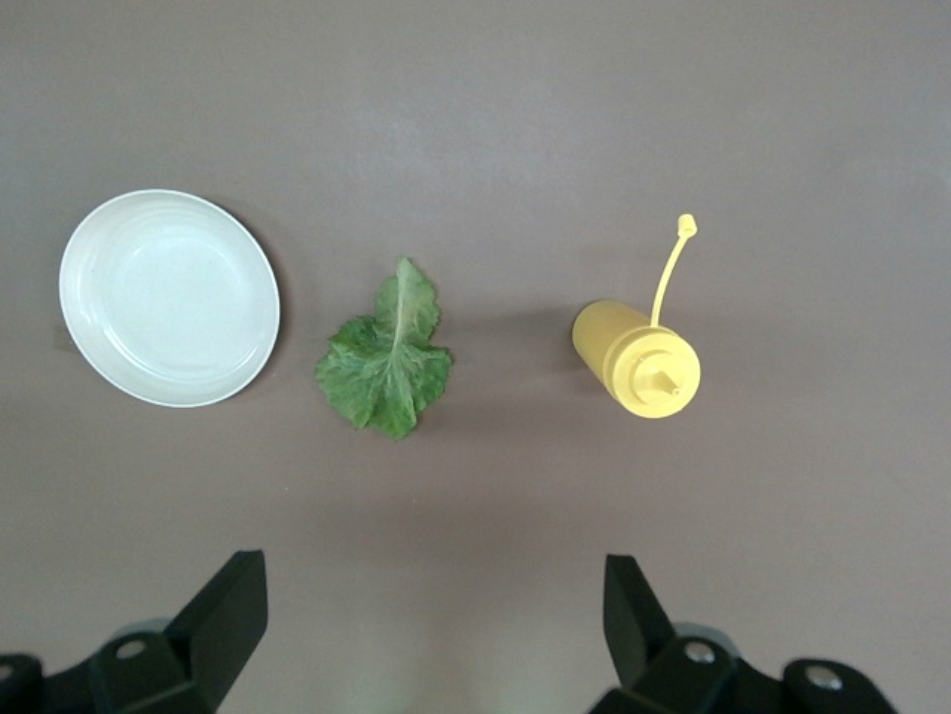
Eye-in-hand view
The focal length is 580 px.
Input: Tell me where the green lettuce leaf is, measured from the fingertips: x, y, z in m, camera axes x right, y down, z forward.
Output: -0.083, -0.047, 0.387
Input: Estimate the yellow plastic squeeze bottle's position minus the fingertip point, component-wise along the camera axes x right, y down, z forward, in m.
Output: 0.125, -0.054, 0.223
